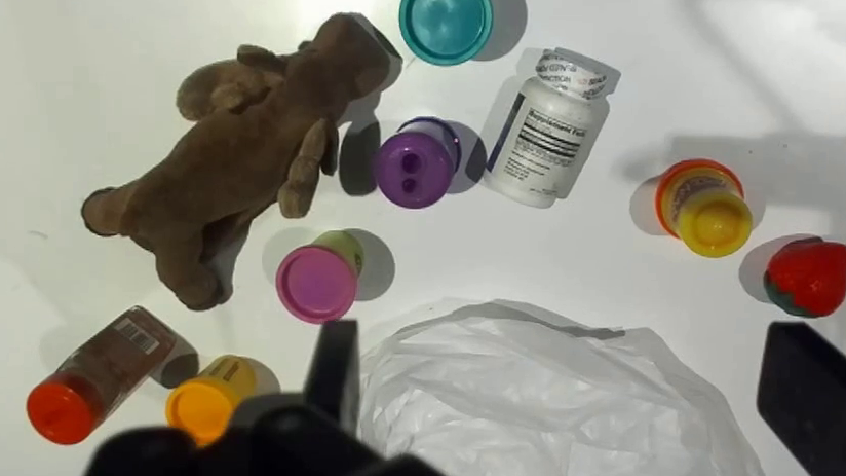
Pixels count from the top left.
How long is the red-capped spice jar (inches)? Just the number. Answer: 4.4
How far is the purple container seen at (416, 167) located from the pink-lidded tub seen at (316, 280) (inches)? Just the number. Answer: 3.8
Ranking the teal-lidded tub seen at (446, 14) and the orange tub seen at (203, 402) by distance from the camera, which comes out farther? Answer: orange tub
